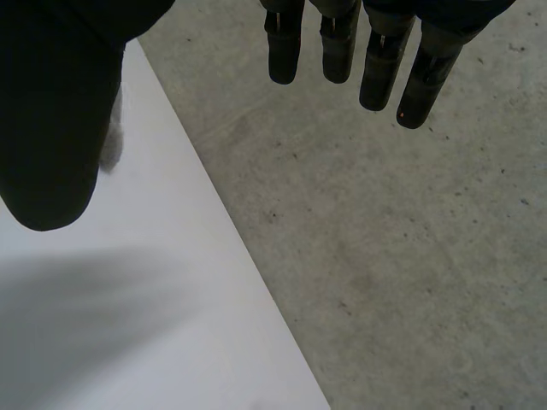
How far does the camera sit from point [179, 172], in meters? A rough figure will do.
0.55 m, roughly.
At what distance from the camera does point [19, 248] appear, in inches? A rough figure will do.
Approximately 9 in.
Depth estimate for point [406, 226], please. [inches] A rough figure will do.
Depth: 23 in.
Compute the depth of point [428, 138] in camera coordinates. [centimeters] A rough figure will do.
About 57 cm from the camera.
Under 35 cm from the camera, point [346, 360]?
no
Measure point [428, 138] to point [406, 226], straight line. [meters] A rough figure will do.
I'd say 0.16 m.
